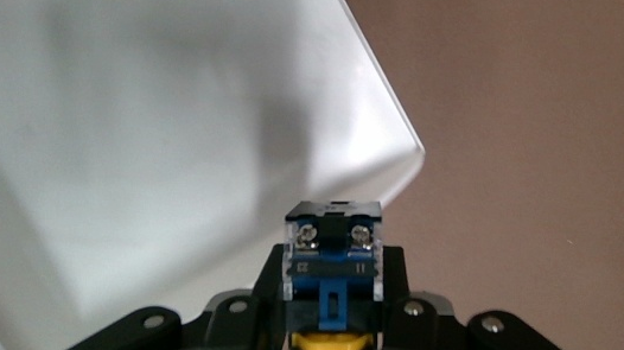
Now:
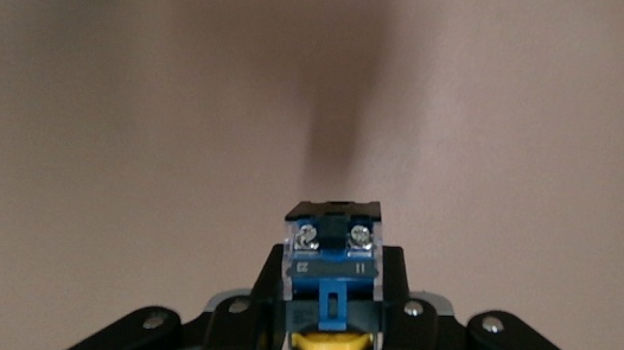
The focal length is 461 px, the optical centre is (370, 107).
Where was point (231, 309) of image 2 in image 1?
on the gripper
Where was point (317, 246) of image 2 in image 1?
moved
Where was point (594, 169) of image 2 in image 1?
out of view
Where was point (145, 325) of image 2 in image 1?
on the gripper
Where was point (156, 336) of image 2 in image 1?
on the gripper
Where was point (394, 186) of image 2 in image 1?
out of view
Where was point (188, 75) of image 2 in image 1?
out of view
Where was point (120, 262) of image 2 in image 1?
out of view
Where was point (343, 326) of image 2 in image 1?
moved
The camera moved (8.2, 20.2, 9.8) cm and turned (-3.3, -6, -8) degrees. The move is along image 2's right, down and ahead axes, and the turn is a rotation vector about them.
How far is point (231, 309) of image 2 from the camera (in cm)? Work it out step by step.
Same point in image 1: it moves with the camera, so can't triangulate
Depth by eye ≈ 11.6 cm
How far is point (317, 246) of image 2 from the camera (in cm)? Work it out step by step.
Same point in image 1: it moved, so can't triangulate
Depth by eye ≈ 12.9 cm
